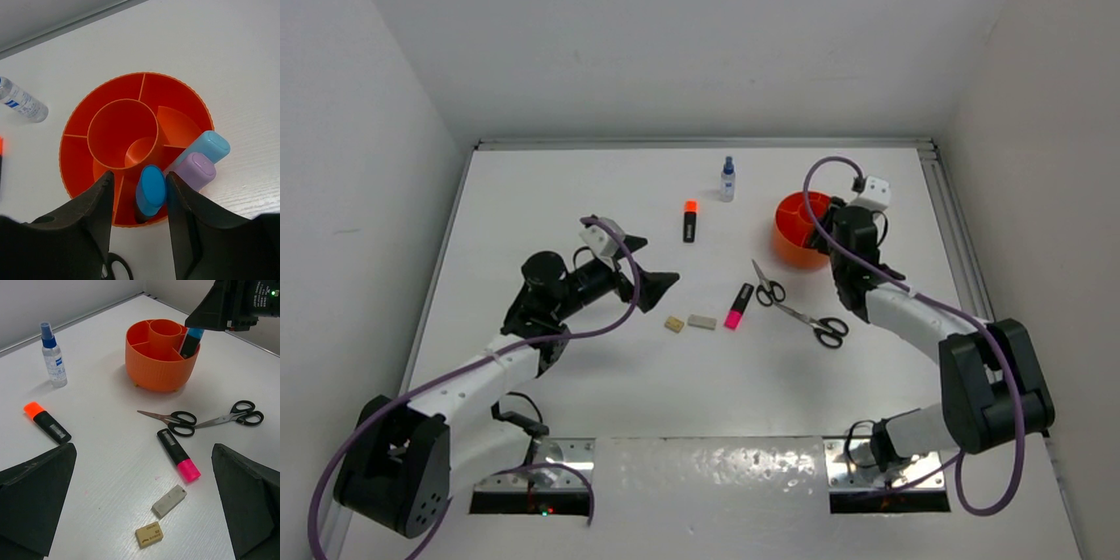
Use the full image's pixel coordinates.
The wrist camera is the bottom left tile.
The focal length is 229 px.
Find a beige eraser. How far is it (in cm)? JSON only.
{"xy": [149, 534], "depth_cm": 30.1}
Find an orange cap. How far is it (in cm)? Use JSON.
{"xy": [34, 409], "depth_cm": 39.8}
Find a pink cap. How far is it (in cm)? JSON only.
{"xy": [188, 470], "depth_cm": 36.3}
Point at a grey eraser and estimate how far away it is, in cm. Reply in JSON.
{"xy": [169, 500], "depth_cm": 33.4}
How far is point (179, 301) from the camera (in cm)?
80.3
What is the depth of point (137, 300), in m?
0.743
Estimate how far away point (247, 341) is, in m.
0.663
